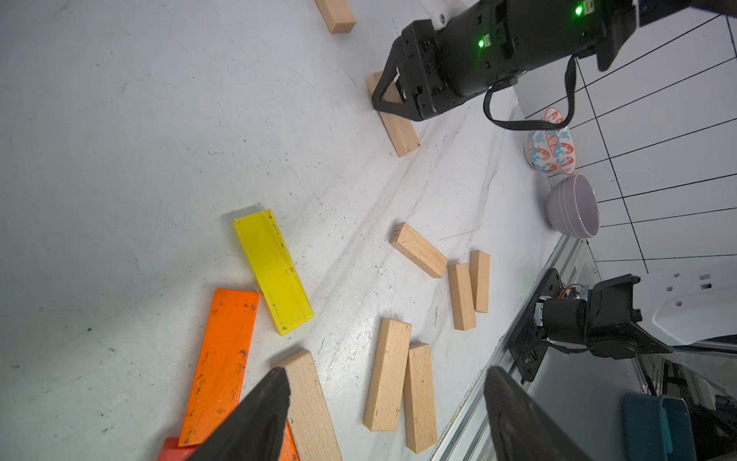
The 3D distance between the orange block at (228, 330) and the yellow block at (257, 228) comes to 7.0 centimetres.
